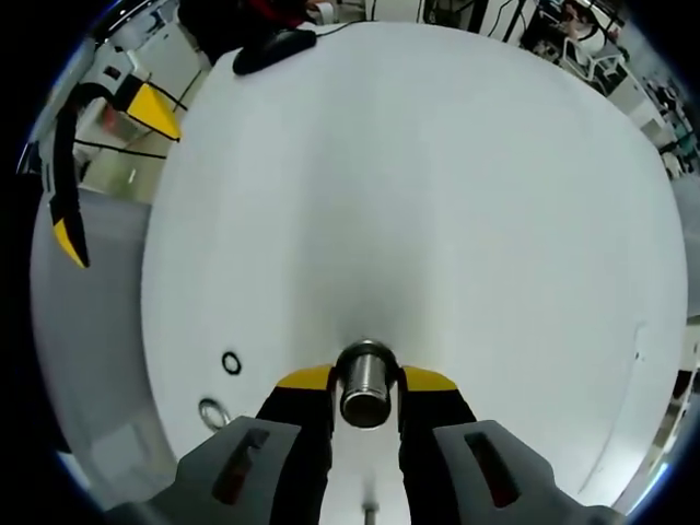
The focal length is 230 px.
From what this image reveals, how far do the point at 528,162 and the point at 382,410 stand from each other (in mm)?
212

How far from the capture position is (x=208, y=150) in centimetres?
16.8

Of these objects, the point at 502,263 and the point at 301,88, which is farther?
the point at 301,88

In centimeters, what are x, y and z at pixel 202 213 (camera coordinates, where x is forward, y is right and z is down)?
(15.9, -13.0, -4.6)

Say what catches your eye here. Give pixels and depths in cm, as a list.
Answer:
- large bolt (365, 372): 9.8 cm

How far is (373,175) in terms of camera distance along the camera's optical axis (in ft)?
0.497

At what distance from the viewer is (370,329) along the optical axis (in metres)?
0.139

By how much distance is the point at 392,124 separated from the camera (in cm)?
15.7

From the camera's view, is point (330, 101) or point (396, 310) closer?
point (396, 310)

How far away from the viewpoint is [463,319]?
0.445 feet

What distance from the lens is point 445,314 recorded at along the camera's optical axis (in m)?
0.137

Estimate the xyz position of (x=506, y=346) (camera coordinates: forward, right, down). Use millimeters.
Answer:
(131, 102, 53)

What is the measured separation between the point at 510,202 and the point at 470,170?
1.53 inches

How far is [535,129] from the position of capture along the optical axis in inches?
5.87

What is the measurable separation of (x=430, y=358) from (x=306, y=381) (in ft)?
0.272

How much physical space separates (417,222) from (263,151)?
0.134 meters

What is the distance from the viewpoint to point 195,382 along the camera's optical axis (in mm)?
142

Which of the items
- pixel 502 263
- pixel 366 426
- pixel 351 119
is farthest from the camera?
pixel 351 119
